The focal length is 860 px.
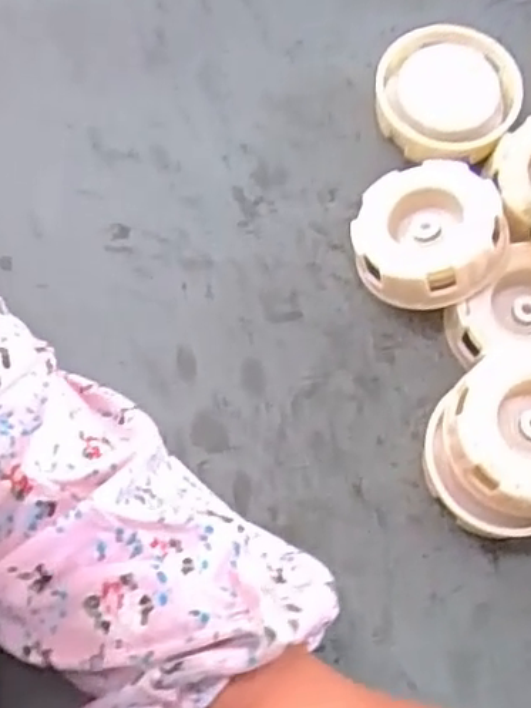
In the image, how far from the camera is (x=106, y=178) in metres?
0.387

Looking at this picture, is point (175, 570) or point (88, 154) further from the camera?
point (88, 154)

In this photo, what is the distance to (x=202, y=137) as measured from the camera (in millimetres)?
397

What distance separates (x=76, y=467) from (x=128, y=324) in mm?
110

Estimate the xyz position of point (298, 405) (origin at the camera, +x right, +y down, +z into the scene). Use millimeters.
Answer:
(14, 21, 353)

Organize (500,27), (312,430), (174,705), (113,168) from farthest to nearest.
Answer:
1. (500,27)
2. (113,168)
3. (312,430)
4. (174,705)

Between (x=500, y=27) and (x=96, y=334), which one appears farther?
(x=500, y=27)

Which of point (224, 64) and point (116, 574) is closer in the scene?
point (116, 574)

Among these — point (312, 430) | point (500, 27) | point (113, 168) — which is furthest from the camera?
point (500, 27)

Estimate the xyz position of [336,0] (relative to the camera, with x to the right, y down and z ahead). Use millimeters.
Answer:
(35, -169, 423)

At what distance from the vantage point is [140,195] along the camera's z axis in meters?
0.385

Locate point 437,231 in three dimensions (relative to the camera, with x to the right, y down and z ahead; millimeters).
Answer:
(71, -50, 355)

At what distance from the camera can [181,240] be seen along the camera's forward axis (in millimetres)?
378

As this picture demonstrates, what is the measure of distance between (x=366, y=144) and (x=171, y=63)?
9.8cm

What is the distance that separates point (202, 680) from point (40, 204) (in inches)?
8.82

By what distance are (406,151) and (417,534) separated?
167mm

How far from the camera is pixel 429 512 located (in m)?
0.338

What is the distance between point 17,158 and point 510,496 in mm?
250

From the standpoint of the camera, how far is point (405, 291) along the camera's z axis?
1.131 ft

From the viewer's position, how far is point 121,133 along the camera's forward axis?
1.280ft

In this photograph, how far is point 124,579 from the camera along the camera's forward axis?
0.822 feet

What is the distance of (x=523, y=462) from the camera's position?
1.025 feet

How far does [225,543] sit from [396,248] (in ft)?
0.493
